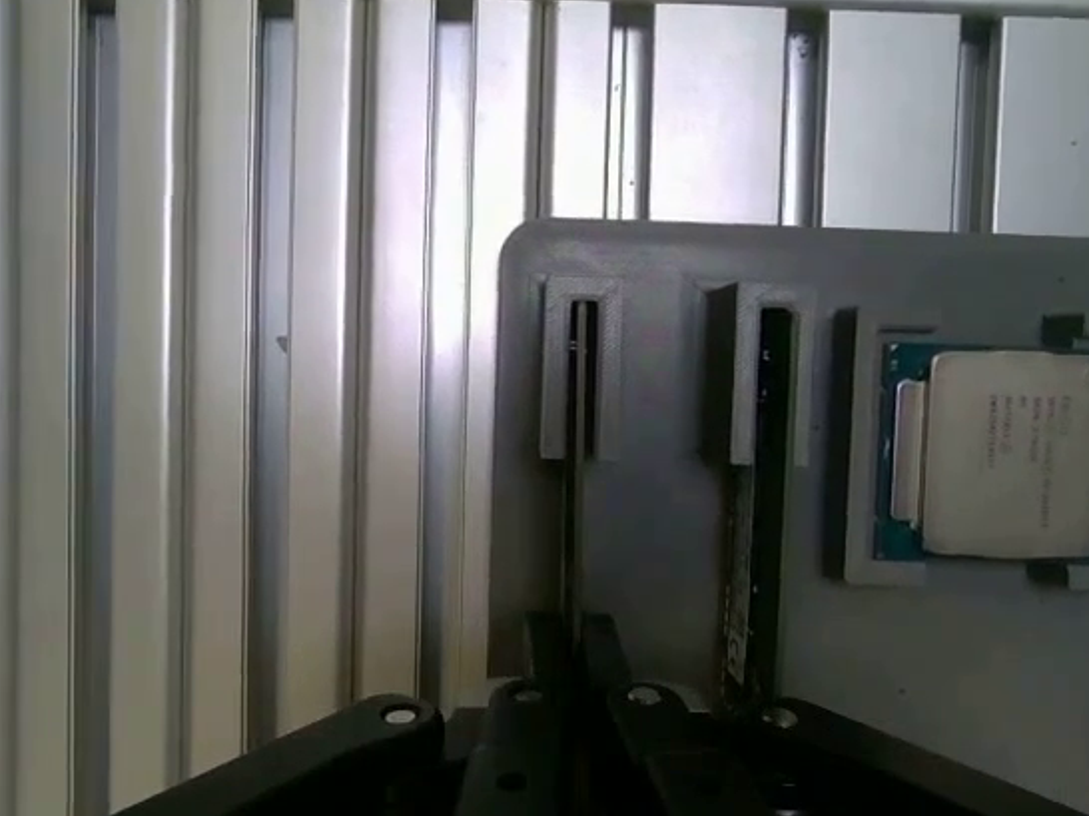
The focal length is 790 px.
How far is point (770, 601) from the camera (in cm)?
14.9
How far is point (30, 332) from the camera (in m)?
0.178
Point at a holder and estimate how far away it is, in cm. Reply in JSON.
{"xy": [669, 509], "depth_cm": 17.1}
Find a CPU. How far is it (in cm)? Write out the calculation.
Location: (1012, 451)
Endpoints: (1003, 558), (1009, 349)
Apparent size = sqrt((1009 - 1003)^2 + (558 - 349)^2) = 209 px
Real size: about 4.3 cm
Distance from the camera = focal length * real size / apparent size = 790 * 4.3 / 209 = 16.3 cm
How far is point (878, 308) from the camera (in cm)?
16.9
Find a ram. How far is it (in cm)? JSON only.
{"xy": [575, 447], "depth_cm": 14.9}
